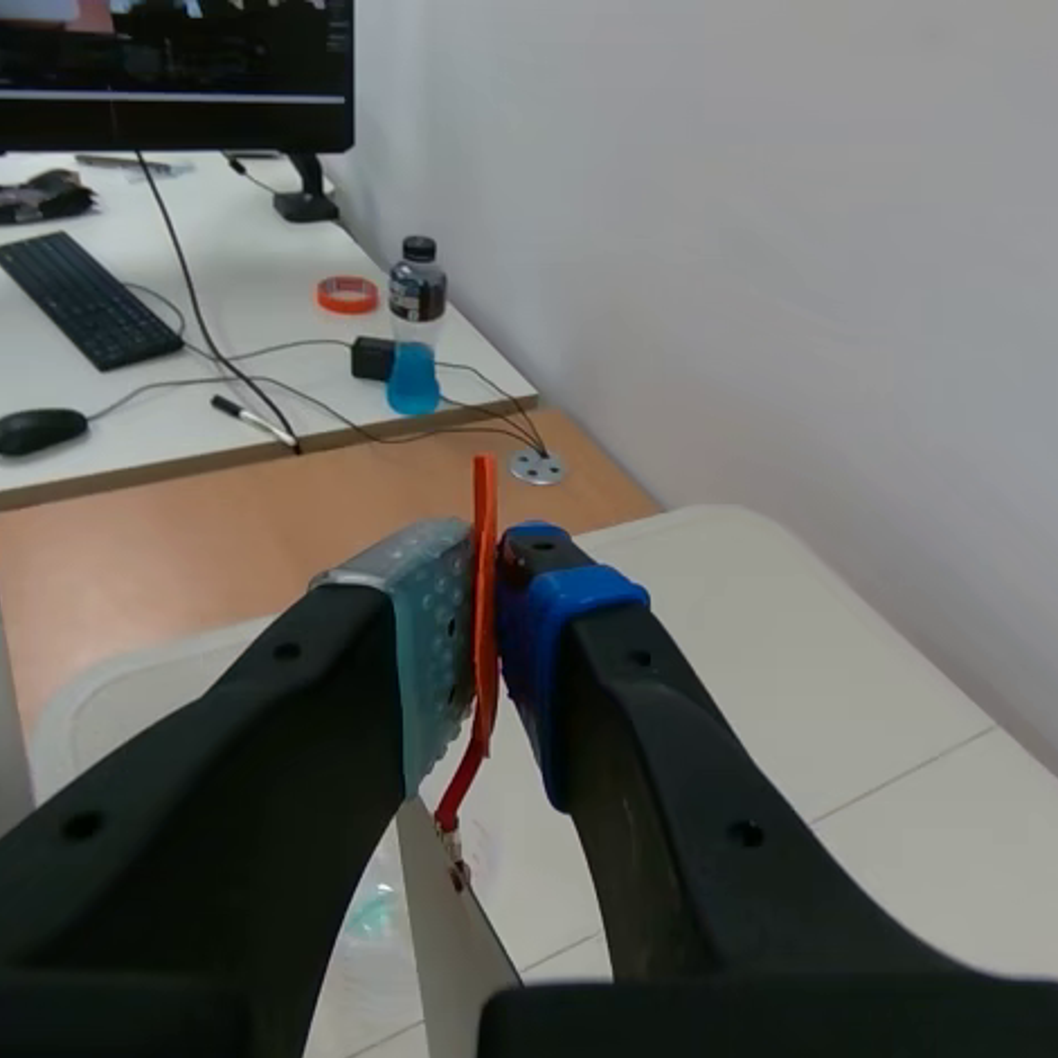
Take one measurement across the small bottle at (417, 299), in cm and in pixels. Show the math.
Real size ~ 23.2 cm
Endpoints: (415, 415), (419, 237)
Size in the image = sqrt((419 - 415)**2 + (415 - 237)**2) = 178 px
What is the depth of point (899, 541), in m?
0.780
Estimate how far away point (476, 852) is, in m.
0.460
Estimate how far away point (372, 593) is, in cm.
10.1
